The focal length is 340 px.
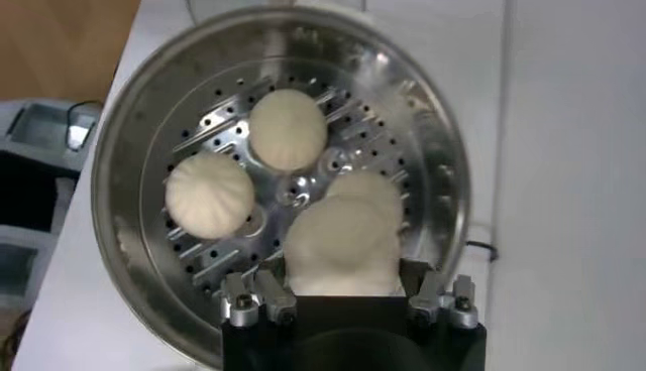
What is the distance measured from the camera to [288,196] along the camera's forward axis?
33.0 centimetres

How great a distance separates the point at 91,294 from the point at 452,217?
44.0 cm

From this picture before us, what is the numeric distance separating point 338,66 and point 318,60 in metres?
0.022

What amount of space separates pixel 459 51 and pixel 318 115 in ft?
1.268

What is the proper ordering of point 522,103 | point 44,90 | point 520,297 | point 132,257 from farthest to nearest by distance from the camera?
point 44,90 → point 522,103 → point 520,297 → point 132,257

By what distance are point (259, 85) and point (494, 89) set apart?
422 mm

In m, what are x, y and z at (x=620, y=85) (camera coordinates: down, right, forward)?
(-0.188, 0.529, 0.598)

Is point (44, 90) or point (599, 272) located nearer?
point (599, 272)

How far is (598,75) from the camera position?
0.595 m

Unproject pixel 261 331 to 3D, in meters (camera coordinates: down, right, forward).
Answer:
(0.060, -0.027, 0.141)

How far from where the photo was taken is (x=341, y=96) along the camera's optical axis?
1.171 feet

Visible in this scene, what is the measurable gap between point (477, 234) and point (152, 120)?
0.463 metres

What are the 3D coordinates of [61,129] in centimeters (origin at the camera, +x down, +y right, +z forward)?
(-18.2, -81.0, 101.0)

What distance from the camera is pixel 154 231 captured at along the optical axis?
0.991ft

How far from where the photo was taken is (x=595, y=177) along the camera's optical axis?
0.552m

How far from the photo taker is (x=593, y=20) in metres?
0.620

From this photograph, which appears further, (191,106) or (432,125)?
(191,106)

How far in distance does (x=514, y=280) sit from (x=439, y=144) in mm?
319

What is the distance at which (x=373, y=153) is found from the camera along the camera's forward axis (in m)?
0.349

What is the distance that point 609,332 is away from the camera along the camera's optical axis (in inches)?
19.76

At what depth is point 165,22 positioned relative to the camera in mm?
514

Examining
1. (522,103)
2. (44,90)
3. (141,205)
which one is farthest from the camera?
(44,90)
